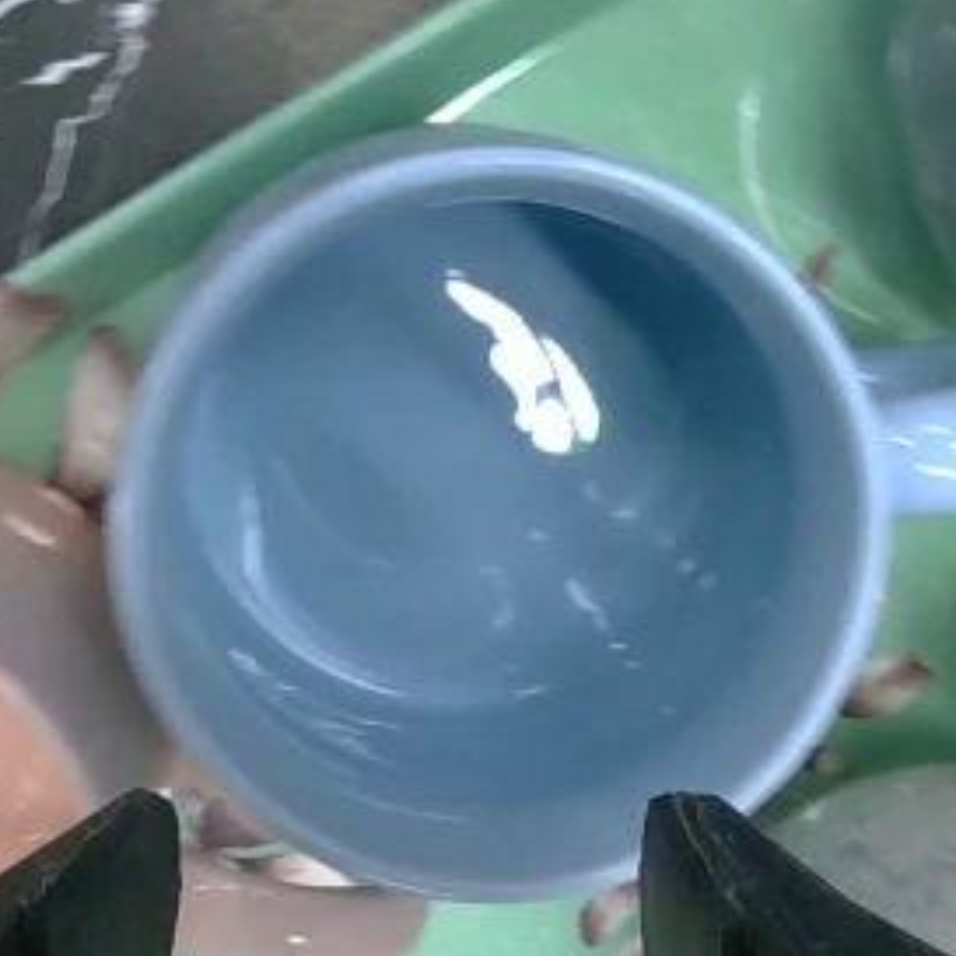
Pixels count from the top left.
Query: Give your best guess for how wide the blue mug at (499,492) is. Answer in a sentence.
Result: The blue mug at (499,492) is approximately 91 millimetres in width.
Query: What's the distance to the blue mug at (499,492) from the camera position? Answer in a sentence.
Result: From where the picture was taken, the blue mug at (499,492) is about 243 millimetres away.
